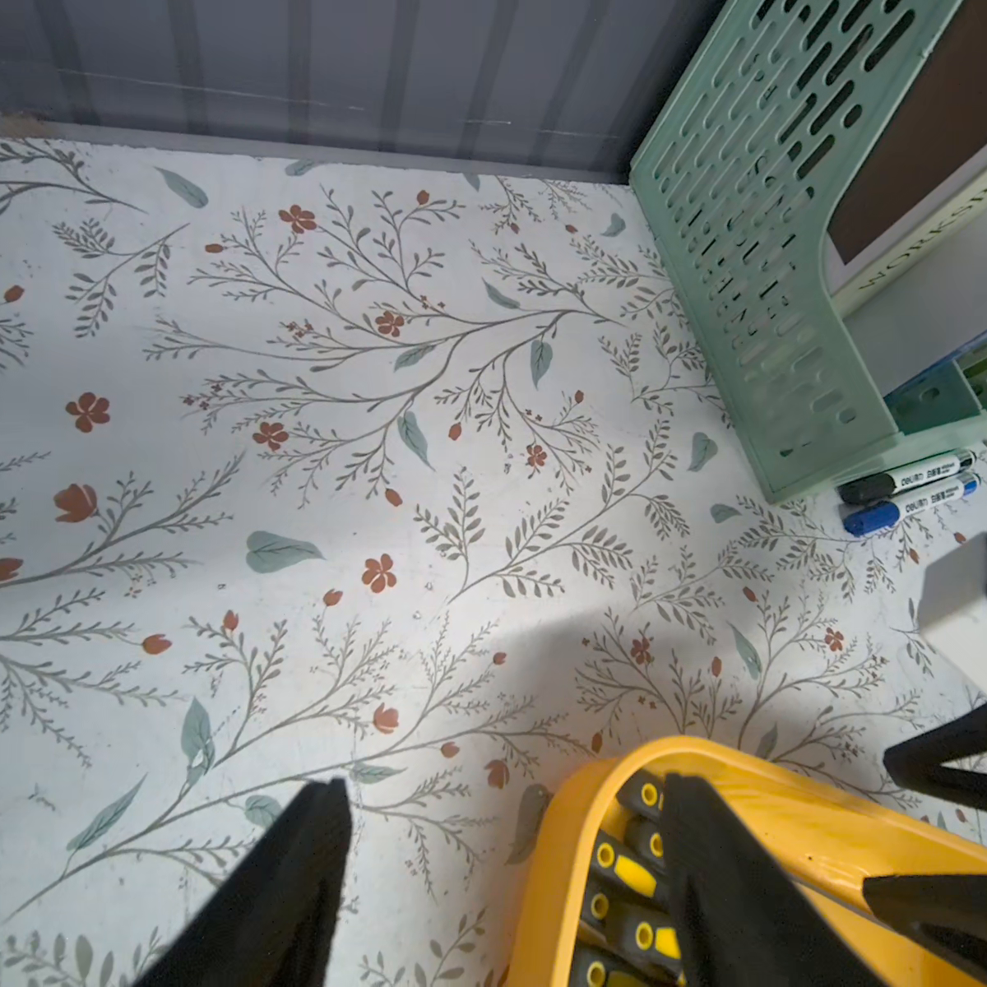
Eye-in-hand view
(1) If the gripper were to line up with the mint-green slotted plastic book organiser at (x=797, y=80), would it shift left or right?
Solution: Right, no doubt.
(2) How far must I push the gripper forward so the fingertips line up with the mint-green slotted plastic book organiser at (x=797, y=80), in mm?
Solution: 289 mm from the fingertips.
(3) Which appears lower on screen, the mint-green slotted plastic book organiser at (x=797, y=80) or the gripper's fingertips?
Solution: In the photo, the gripper's fingertips appear lower than the mint-green slotted plastic book organiser at (x=797, y=80).
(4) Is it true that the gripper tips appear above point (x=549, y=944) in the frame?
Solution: Yes.
